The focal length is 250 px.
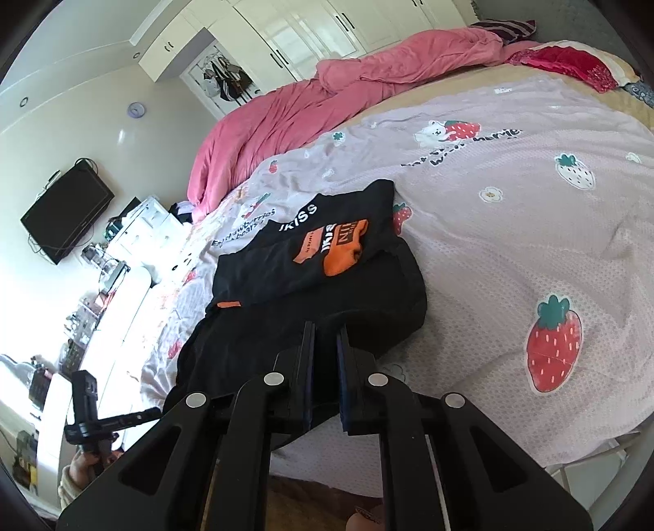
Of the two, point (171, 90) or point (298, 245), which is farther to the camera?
point (171, 90)

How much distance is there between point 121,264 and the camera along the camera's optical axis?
1.307m

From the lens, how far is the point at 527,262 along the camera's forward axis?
0.180 m

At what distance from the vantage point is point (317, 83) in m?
1.110

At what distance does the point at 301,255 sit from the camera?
395 mm

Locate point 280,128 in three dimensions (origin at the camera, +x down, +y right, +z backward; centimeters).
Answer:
(-66.2, -20.8, -104.1)

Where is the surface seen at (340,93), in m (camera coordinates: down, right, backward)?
(-0.799, 0.071, -0.947)

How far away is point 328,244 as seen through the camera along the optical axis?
363 millimetres

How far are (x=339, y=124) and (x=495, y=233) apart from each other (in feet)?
3.142

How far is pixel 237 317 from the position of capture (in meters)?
0.378

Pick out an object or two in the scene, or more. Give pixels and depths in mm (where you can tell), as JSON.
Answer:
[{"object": "wall television", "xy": [66, 213]}, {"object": "T-shirt", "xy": [285, 326], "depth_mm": 307}, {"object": "pink duvet", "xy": [327, 102], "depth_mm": 968}, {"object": "red cloth", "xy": [572, 65]}]

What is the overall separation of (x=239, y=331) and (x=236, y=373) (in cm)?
7.5

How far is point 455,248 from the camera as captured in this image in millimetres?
246

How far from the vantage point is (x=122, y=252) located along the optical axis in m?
1.295

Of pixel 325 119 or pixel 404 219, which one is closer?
pixel 404 219

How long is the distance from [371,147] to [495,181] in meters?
0.361

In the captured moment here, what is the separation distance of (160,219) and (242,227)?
1422 millimetres

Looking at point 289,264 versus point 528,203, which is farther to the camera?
point 289,264
